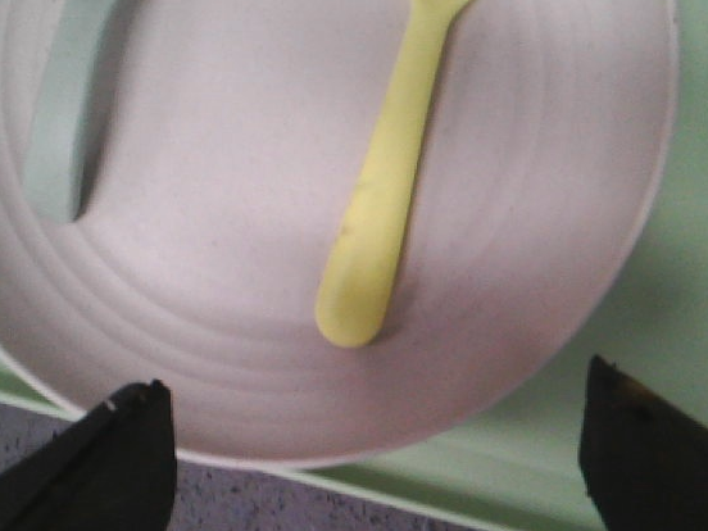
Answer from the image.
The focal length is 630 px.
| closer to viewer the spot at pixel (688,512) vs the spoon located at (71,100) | the spot at pixel (688,512) |
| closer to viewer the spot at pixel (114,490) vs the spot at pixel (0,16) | the spot at pixel (114,490) |
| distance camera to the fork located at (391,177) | 20.0 centimetres |
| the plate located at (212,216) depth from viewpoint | 20.9 centimetres |
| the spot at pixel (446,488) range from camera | 20.8 centimetres |
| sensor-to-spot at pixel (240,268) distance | 21.0 centimetres |
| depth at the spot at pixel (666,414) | 9.4 centimetres |
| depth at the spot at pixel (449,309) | 20.3 centimetres |
